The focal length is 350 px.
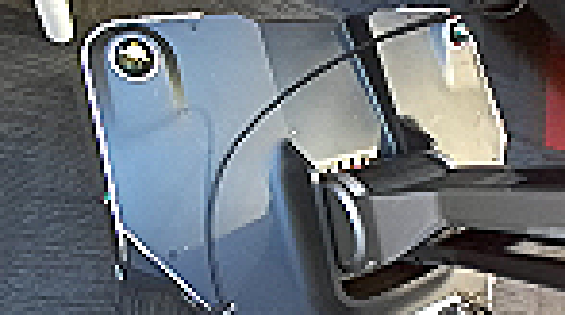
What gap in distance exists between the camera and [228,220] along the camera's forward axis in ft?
1.33

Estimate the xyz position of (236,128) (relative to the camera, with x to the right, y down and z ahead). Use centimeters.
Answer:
(-5.8, -3.6, 43.5)

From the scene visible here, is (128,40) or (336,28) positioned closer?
(128,40)

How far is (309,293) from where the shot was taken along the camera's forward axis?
41.7 centimetres

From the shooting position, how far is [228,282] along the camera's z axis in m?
0.39

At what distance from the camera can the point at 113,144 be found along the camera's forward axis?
374 mm

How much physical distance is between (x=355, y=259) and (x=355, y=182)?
0.09m

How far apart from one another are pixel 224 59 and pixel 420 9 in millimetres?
377

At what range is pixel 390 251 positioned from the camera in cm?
35.0

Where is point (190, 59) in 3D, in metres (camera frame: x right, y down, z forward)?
(-0.115, -0.121, 0.432)

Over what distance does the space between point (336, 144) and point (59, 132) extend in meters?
0.48

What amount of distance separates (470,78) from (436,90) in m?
0.09

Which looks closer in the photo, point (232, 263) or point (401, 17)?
point (232, 263)

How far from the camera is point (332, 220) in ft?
1.32

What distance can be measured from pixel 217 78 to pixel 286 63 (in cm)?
12.8

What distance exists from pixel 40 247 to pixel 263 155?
0.45 metres

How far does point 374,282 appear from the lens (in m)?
0.47

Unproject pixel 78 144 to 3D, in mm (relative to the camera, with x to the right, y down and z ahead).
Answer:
(-367, -24, 614)

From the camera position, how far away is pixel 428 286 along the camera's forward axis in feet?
1.62

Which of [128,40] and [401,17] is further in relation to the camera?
[401,17]

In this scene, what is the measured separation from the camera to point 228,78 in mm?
447
